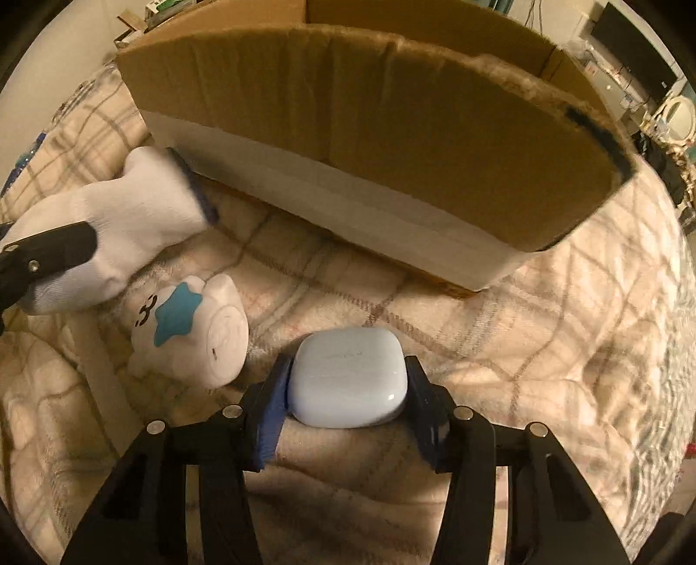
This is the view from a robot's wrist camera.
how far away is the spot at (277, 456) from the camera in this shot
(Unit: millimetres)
89 millimetres

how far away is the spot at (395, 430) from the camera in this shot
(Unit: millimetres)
93 millimetres

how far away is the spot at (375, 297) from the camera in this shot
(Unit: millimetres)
130 millimetres

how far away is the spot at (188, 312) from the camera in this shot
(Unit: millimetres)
97 millimetres

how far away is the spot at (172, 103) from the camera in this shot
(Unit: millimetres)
84 millimetres

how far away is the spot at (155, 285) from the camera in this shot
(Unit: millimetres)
133 millimetres

